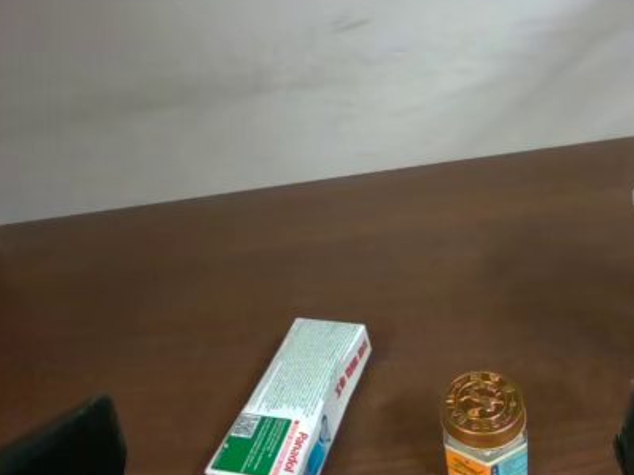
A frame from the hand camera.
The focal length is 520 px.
[INFO] sensor-to-spot at column 556, row 37 distance: 20.6 inches.
[INFO] sensor-to-spot at column 45, row 234 distance: 26.5 inches.
[INFO] sensor-to-spot at column 202, row 110 distance: 24.3 inches.
[INFO] sensor-to-spot at column 358, row 243 distance: 19.0 inches.
[INFO] sensor-to-spot at column 348, row 220 distance: 20.8 inches.
[INFO] sensor-to-spot at column 231, row 328 distance: 16.4 inches.
[INFO] the spot at column 393, row 324 depth from viewpoint: 14.7 inches.
[INFO] spatial distance the spot at column 231, row 328 to the spot at column 45, row 234: 14.8 inches.
